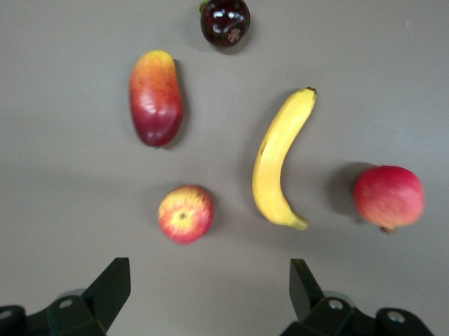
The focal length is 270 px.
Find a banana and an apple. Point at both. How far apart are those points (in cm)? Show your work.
Banana: pixel (271, 203), depth ≈ 35.6 cm
Apple: pixel (186, 209), depth ≈ 33.8 cm
Difference across the image ≈ 10.9 cm
Depth difference = 35.6 - 33.8 = 1.8 cm
Total distance = √(difference across the image² + depth difference²) = √(10.9² + 1.8²) = 11.0 cm
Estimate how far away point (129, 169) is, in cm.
39.8
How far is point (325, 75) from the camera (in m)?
0.362
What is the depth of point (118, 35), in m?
0.371
